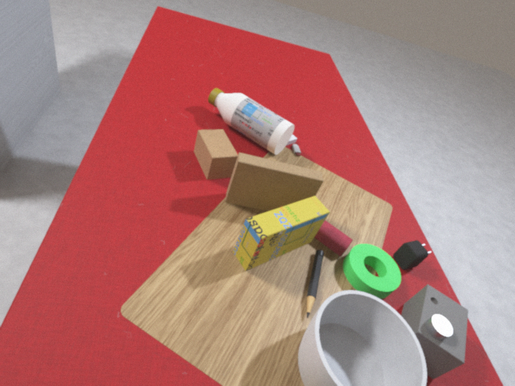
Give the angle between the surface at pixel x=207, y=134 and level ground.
0°
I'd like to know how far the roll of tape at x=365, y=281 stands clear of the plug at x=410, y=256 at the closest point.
2 cm
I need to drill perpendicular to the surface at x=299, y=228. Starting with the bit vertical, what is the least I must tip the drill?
90°
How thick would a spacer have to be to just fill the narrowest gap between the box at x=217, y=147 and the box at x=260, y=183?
3 cm
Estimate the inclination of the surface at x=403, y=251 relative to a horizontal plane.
90°
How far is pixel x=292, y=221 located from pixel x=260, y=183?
8 cm
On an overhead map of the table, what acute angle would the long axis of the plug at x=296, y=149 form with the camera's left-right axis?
81°
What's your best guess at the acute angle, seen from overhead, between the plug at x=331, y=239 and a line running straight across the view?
36°
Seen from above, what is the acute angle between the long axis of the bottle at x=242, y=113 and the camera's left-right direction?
33°
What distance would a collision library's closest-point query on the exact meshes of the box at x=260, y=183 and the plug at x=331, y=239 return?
1 cm
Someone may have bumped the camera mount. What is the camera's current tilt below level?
42°
